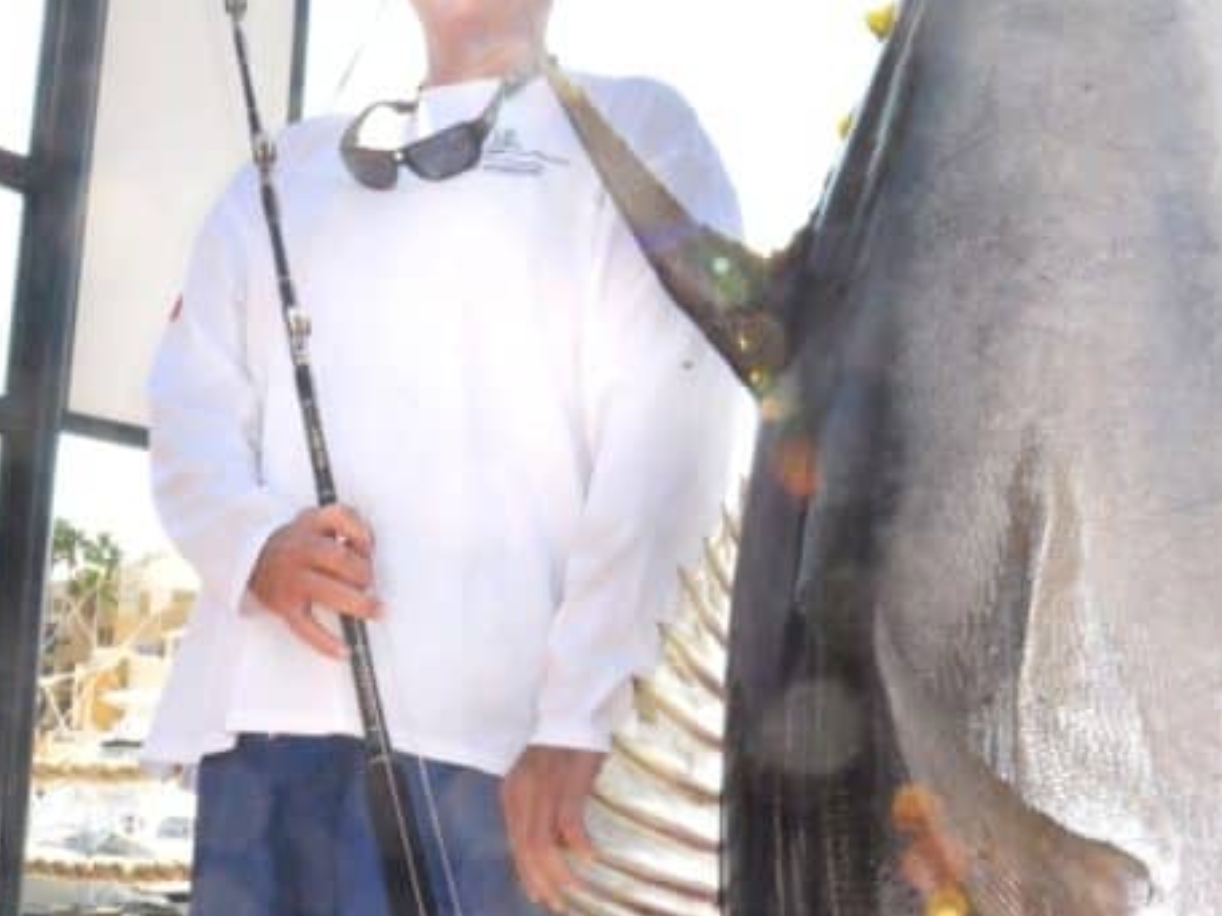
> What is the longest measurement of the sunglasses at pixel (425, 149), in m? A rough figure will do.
0.2 m
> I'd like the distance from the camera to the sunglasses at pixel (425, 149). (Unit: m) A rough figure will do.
2.6 m
